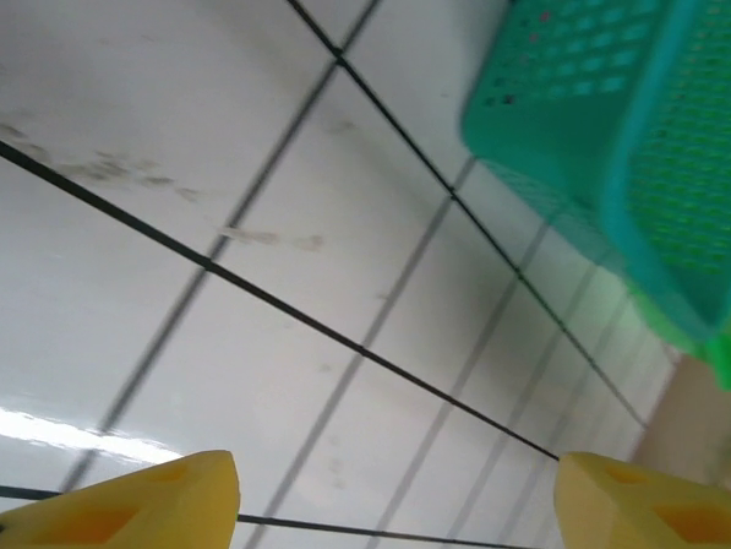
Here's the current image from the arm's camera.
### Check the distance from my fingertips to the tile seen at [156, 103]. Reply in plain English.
Roughly 14.2 cm.

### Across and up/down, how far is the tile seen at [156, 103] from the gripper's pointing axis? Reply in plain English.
Shift 7.9 cm left and 5.9 cm up.

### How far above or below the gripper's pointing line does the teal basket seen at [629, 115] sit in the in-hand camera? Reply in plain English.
The teal basket is 5.5 cm up.

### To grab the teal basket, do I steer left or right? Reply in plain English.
Confirmed: right.

